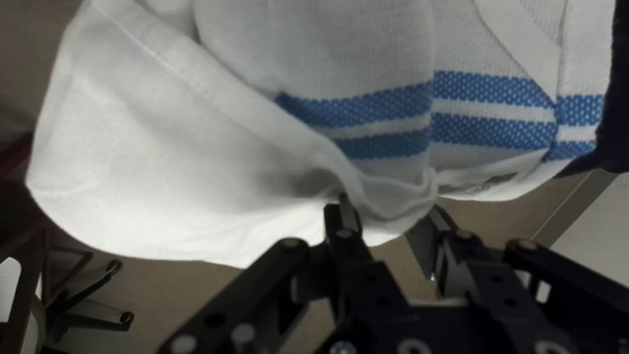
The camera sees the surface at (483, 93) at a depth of 12cm.
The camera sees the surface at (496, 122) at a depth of 12cm.
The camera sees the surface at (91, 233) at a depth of 16cm.
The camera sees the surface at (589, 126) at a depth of 12cm.
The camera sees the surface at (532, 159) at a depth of 12cm.
